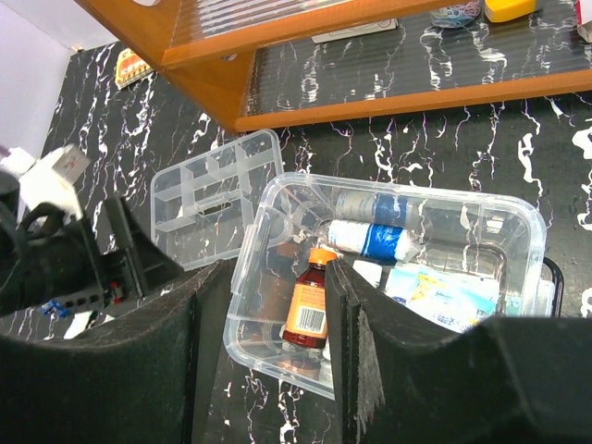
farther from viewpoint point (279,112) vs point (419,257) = Point (279,112).
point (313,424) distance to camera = 14.6 in.
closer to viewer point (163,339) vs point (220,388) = Point (163,339).
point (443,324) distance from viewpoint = 12.4 in.
